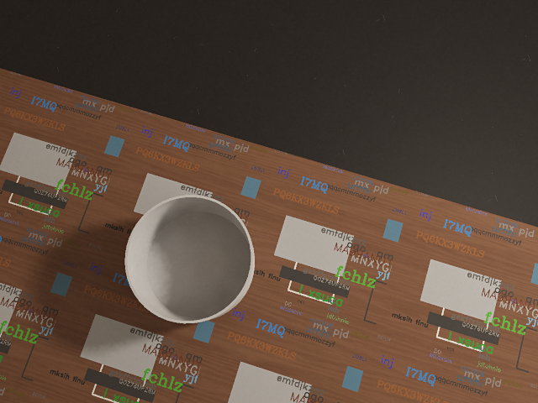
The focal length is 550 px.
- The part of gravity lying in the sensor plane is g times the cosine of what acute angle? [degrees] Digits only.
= 78
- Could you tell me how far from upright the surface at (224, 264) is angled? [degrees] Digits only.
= 90
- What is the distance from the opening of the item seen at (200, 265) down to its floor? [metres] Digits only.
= 0.070
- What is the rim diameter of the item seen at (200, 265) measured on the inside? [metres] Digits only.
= 0.119
